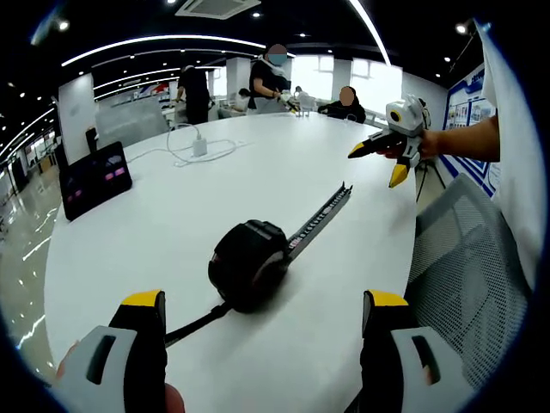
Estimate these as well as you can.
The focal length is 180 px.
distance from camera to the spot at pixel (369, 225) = 0.30 m
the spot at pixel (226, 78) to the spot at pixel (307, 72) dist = 2.74 m
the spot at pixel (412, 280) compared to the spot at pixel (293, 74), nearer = the spot at pixel (412, 280)
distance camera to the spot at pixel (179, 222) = 0.29 m
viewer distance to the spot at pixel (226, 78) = 4.91 m
